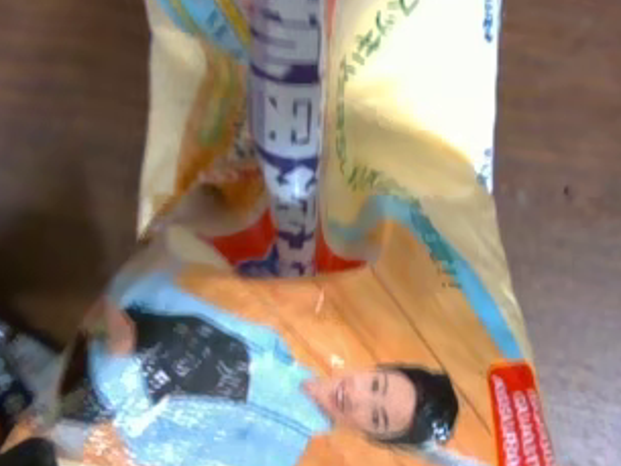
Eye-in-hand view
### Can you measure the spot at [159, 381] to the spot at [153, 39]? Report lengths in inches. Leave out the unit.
3.7

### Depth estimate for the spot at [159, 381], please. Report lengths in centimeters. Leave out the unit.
12.1

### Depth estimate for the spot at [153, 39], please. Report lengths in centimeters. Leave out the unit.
17.4

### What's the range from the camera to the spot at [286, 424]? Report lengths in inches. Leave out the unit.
4.8

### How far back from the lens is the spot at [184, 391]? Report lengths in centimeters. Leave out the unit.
12.1

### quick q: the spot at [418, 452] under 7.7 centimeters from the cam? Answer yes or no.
no

